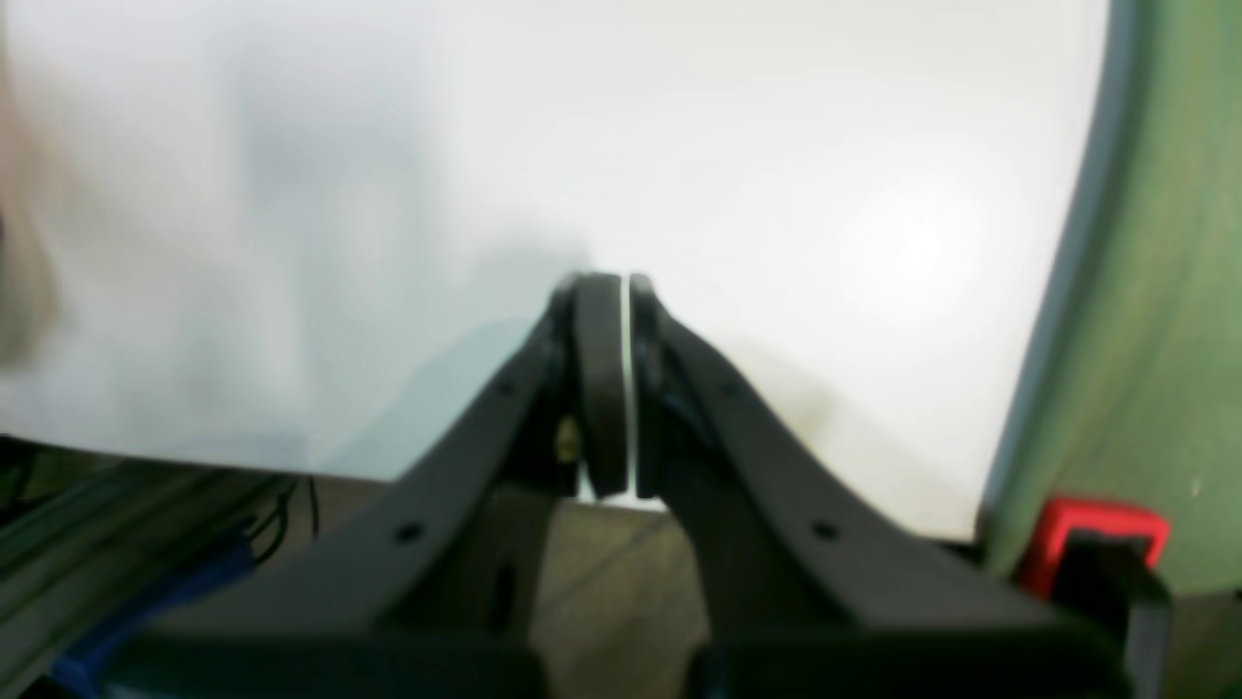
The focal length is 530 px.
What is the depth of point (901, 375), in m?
0.136
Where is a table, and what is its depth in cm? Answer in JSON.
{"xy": [775, 145], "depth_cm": 12.4}
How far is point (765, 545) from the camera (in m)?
0.062
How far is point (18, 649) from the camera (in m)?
0.246
